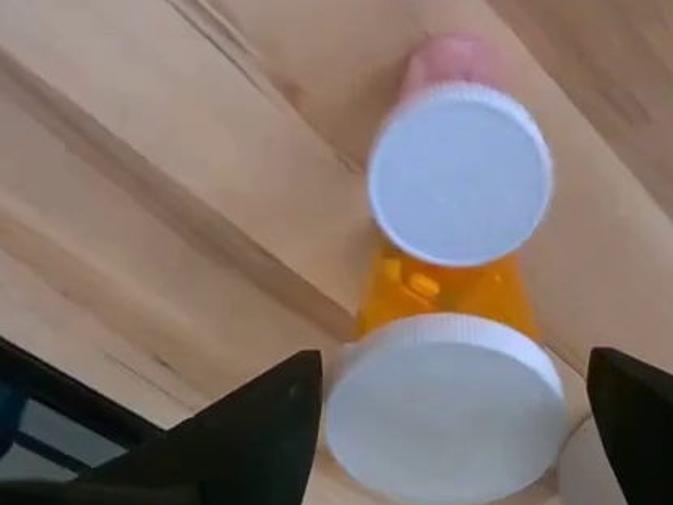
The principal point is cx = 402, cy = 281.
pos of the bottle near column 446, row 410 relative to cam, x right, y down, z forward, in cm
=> (0.6, 2.3, 9.1)
